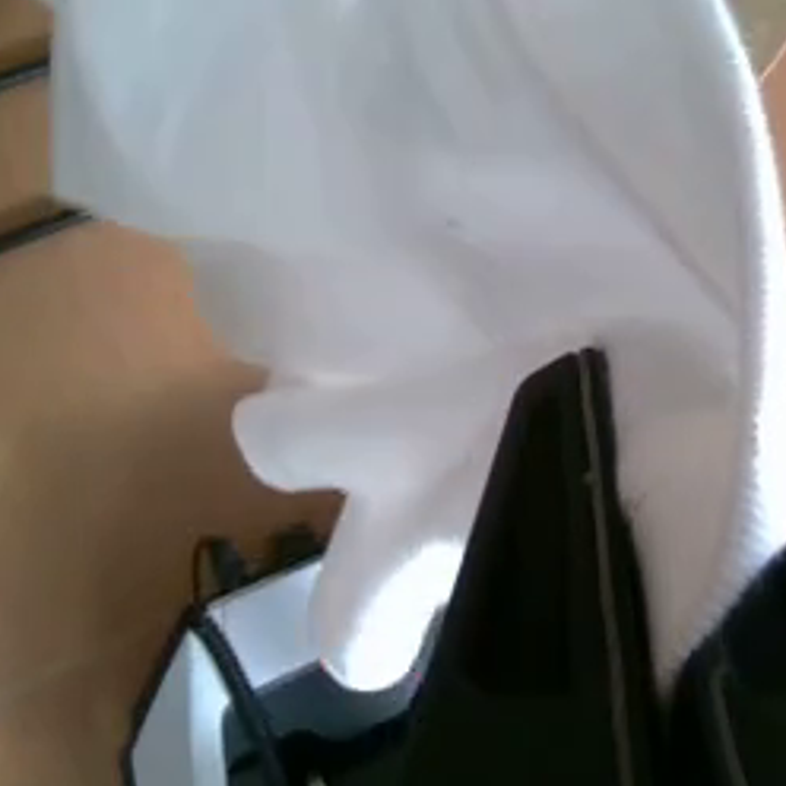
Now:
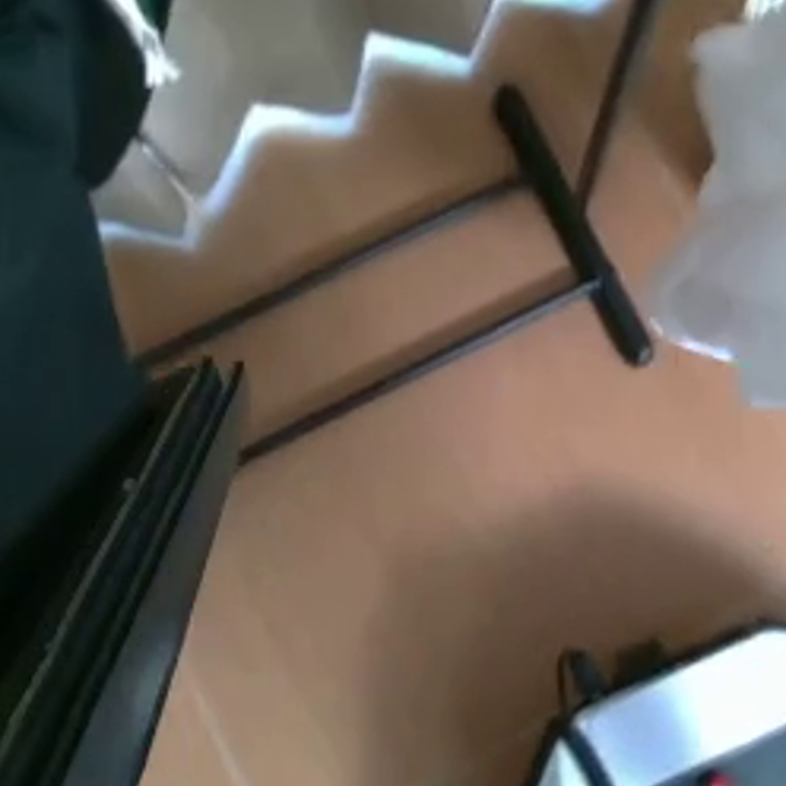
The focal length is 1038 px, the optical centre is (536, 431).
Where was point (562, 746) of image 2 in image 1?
[192, 635]
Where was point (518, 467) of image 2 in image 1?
[173, 337]
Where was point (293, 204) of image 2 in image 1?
out of view
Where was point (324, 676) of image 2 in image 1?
out of view
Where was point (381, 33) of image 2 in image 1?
out of view
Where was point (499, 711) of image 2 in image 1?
[141, 592]
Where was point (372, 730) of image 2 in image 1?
out of view
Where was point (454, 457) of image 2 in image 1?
[100, 322]
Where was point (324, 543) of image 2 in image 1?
out of view
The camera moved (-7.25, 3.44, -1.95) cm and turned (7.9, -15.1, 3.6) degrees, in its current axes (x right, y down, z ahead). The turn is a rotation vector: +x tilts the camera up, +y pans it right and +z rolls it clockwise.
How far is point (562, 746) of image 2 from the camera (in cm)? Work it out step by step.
In image 1: (192, 635)
Lens distortion: small
Without the rotation = (192, 635) rotated by (-7.9, 15.1, -3.6) degrees = (488, 788)
Disparity in x = 488 − 562 = -74 px
Pixels from centre = 488 − 536 = -48 px
Depth = (focal length × move right − pixels from centre × move ahead) ÷ disparity = (1038 × (-7.25) − (-48) × (-1.95)) ÷ (-74) = (-7525.5 − 93.6) ÷ (-74) = -7619.1 ÷ (-74) = 103.0 cm
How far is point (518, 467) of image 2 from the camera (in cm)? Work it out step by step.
In image 1: (173, 337)
Lens distortion: small
Without the rotation = (173, 337) rotated by (-7.9, 15.1, -3.6) degrees = (460, 496)
Disparity in x = 460 − 518 = -58 px
Pixels from centre = 460 − 536 = -76 px
Depth = (focal length × move right − pixels from centre × move ahead) ÷ disparity = (1038 × (-7.25) − (-76) × (-1.95)) ÷ (-58) = (-7525.5 − 148.2) ÷ (-58) = -7673.7 ÷ (-58) = 132.3 cm
